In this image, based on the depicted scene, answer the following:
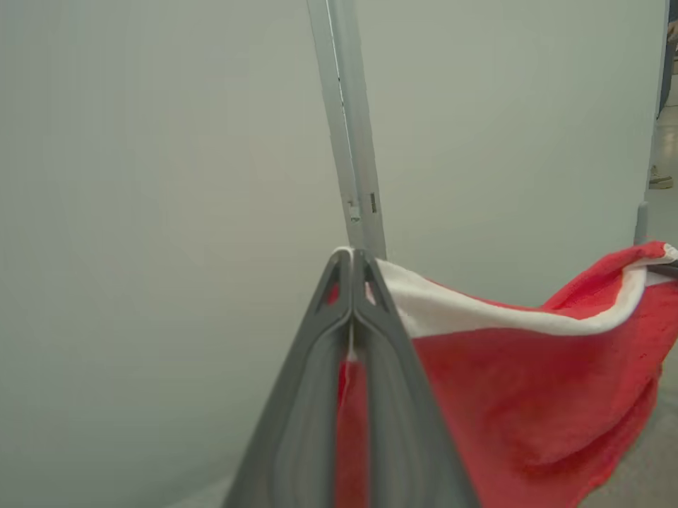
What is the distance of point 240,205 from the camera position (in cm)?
48.4

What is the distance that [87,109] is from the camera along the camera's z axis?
0.374 m

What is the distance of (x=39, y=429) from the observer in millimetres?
450

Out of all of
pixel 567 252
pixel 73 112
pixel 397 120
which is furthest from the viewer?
pixel 567 252

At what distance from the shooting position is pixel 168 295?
47.7 cm

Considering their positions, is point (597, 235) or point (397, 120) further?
point (597, 235)

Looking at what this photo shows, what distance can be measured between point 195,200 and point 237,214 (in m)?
0.059

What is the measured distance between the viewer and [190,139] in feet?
1.411

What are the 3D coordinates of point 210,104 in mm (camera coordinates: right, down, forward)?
(-164, -191, 427)

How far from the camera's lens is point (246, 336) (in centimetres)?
54.6

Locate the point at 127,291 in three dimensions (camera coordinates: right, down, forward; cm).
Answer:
(-28.0, 5.0, 45.1)

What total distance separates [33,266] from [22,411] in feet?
0.668

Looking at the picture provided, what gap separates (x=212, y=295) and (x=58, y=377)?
0.221m

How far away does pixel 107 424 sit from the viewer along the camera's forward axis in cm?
48.9

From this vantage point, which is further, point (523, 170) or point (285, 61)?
point (523, 170)

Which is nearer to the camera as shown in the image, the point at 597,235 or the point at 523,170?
the point at 523,170

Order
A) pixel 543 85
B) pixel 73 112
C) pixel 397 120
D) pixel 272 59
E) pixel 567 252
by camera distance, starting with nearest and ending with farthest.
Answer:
pixel 73 112 < pixel 272 59 < pixel 397 120 < pixel 543 85 < pixel 567 252

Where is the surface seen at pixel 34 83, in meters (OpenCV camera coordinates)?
(-0.326, -0.182, 0.346)

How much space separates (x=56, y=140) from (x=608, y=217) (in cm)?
120.2

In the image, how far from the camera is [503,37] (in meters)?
0.595

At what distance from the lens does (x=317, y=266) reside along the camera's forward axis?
568mm

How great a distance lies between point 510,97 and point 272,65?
1.541 ft

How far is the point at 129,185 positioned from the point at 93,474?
434 mm
